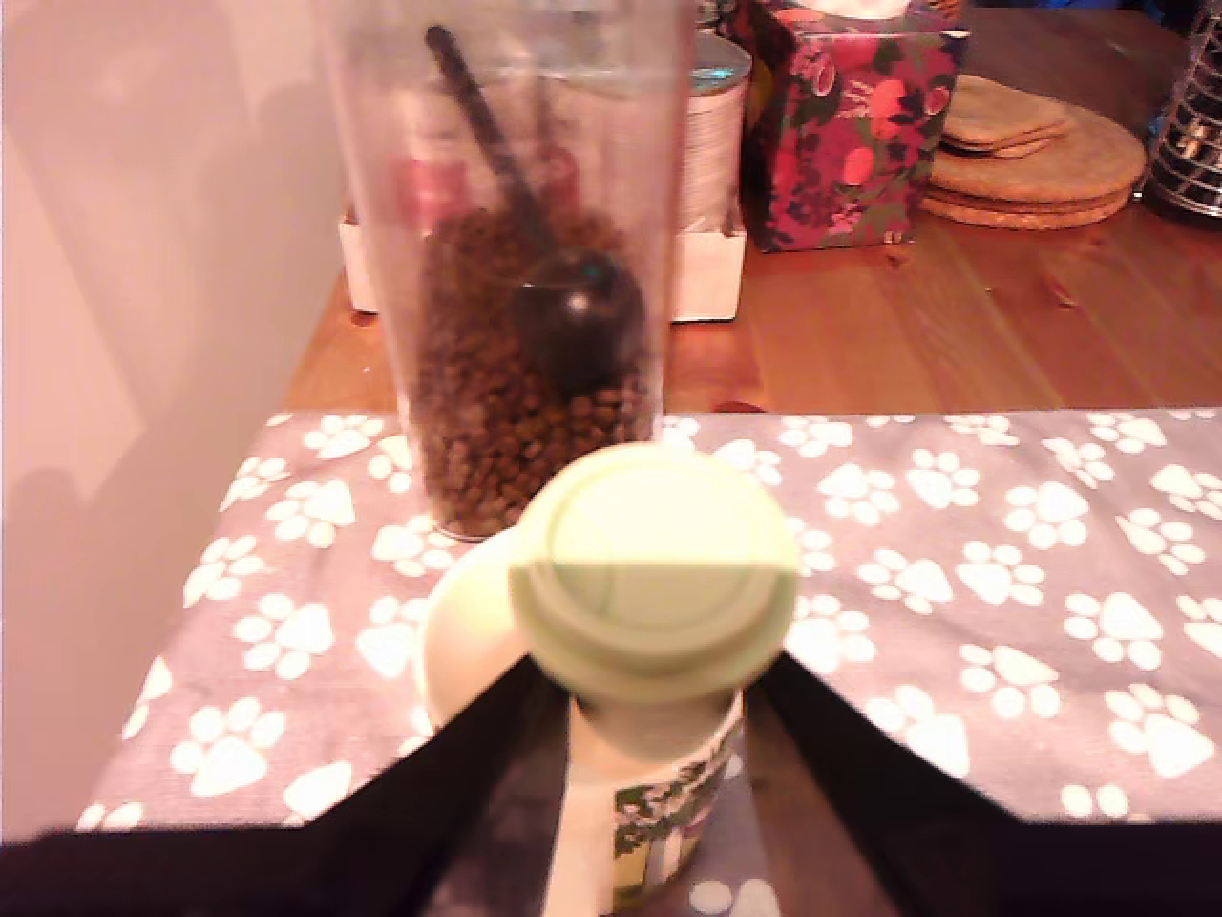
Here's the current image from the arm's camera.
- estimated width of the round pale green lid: 3.3 cm
